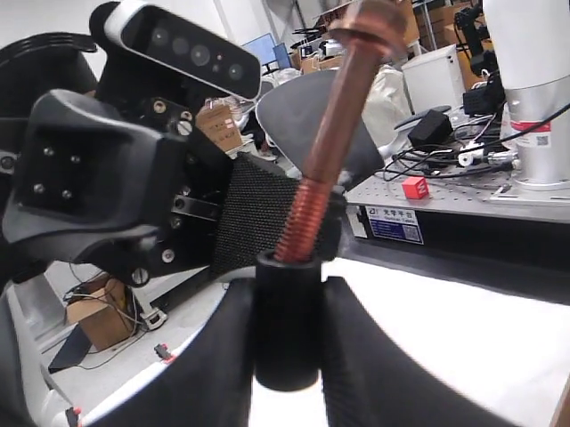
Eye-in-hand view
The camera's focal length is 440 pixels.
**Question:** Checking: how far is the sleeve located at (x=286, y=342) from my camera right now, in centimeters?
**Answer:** The sleeve located at (x=286, y=342) sits about 10.4 centimeters away.

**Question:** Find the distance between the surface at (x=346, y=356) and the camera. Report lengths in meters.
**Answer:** Around 0.088 meters.

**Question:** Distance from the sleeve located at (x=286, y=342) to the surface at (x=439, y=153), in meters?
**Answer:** My estimate is 0.877 meters.

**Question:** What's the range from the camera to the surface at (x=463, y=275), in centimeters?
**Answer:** It's roughly 65.8 centimeters from the lens.

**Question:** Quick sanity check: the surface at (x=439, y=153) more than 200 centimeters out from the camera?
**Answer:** no

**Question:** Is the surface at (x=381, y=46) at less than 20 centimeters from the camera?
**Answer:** yes

